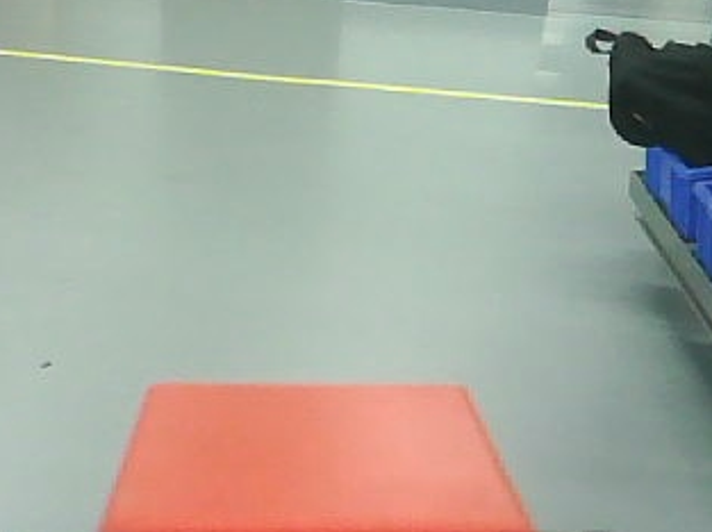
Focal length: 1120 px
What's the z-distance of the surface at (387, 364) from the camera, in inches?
Depth: 84 in.
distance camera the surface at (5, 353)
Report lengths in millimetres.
The surface at (5, 353) sits about 2031 mm away.
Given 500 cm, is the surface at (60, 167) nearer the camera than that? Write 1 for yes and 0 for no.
1
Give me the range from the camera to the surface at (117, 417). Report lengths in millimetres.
Roughly 1870 mm from the viewpoint.
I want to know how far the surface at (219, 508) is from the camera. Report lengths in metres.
0.08 m, roughly.
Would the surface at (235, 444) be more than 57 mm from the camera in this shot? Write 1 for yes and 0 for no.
1
